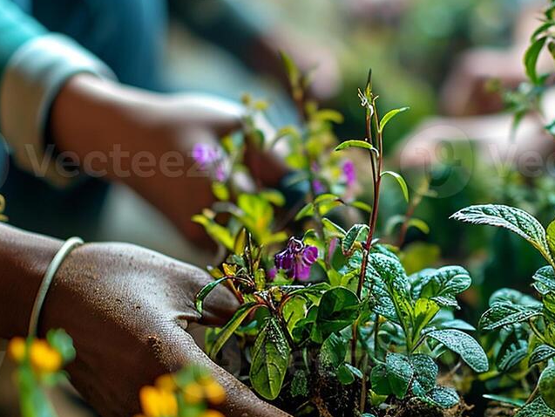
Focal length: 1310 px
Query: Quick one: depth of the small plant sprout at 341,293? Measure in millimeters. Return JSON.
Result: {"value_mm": 602}
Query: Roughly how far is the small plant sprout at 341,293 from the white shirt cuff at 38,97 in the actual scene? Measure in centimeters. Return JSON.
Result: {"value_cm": 35}
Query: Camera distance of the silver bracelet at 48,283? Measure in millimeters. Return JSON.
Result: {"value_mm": 663}
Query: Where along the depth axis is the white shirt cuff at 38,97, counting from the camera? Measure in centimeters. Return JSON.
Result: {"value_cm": 84}
